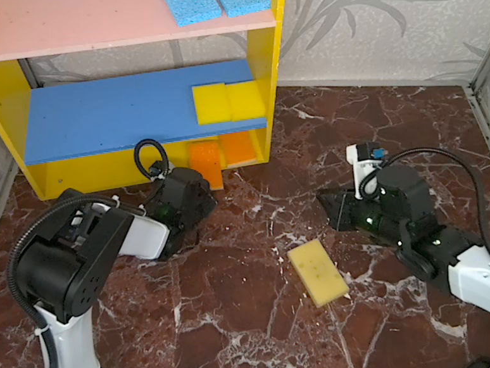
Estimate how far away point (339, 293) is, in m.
0.885
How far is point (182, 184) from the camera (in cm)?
78.3
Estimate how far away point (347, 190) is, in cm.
76.8
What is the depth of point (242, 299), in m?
0.883
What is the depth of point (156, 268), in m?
0.914
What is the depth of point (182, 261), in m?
0.926
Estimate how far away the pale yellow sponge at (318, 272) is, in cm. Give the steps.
Opposite edges: (303, 244), (333, 299)
Real span ≈ 11.6 cm
Span in the image = √((333 - 303)² + (299 - 244)²) = 63 px
Focal length ≈ 470 px
Distance from the camera = focal length · real span / span in the image = 470 · 11.6 / 63 = 86.5 cm
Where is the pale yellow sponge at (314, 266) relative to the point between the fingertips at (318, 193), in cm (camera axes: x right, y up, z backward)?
0.2, -15.0, -5.4
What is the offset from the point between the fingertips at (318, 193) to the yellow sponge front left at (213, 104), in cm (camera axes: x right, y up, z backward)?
-19.8, 16.7, -12.4
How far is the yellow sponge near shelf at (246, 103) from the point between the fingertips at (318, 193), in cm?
24.8
